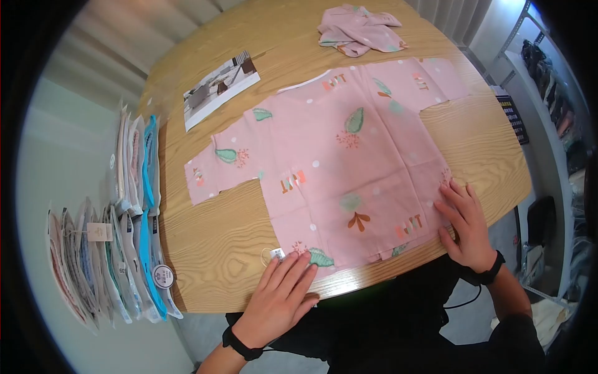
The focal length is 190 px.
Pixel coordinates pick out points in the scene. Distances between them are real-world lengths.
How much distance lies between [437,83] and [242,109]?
1.422ft

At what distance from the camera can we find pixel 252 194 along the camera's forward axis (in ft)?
1.12

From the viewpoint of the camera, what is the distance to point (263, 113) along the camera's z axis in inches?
14.13

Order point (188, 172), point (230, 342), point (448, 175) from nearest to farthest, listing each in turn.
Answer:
point (230, 342) < point (448, 175) < point (188, 172)

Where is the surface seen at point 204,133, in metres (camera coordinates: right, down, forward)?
(-0.249, -0.145, 0.394)

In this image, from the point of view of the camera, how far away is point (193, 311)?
348 mm

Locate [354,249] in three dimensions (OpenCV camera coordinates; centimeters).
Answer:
(7.3, 8.7, 29.2)

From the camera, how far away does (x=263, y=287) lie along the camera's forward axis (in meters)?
0.27

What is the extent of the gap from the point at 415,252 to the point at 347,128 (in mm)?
243

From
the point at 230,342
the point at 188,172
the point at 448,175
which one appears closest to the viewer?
the point at 230,342

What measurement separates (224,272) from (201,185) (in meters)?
0.19

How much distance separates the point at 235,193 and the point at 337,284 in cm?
24.9

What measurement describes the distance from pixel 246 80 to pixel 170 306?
597mm

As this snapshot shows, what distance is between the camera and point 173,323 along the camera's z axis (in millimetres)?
1128

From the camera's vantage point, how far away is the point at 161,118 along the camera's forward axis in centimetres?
45.8

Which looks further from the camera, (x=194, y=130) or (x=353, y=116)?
(x=194, y=130)

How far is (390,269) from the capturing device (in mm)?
279

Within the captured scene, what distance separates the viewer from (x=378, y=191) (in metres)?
0.29

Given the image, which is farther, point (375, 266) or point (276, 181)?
point (276, 181)

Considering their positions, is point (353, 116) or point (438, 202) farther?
point (353, 116)

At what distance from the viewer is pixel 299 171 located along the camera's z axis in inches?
12.90

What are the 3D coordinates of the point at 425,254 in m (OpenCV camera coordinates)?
(0.197, 0.101, 0.269)

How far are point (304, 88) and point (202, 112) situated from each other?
27.0 centimetres
